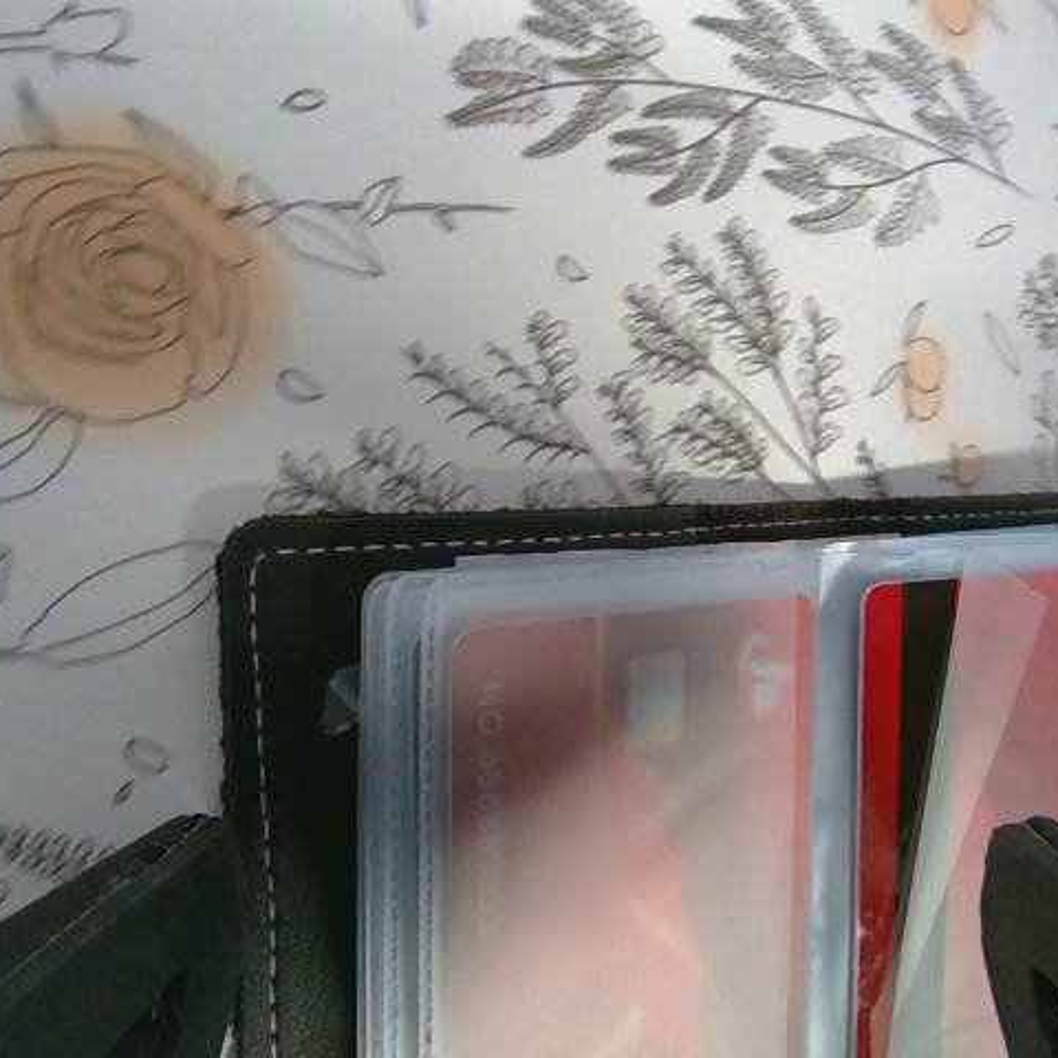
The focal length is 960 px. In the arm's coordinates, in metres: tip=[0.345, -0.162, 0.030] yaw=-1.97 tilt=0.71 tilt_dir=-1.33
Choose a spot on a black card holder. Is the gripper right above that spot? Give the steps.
Black card holder: pixel (298, 567)
Where the gripper would land: (553, 836)
Gap right in the picture ≈ -0.025 m
Gap up in the picture ≈ 0.031 m
Picture right, in the arm's axes = (cos(yaw), sin(yaw)) = (cos(-1.97), sin(-1.97)) = (-0.389, -0.921)
Picture up, in the arm's axes = (-sin(yaw), cos(yaw)) = (0.921, -0.389)
Move = gap right × picture right + gap up × picture up = -0.025 × (-0.389, -0.921) + 0.031 × (0.921, -0.389) = (0.038, 0.011) m
New position = tip + move = (0.345, -0.162) + (0.038, 0.011) = (0.383, -0.151) m
Distance to move = √(0.038² + 0.011²) = 0.040 m
Lined up (within 0.02 m)? 0.040 ≥ 0.02, so no
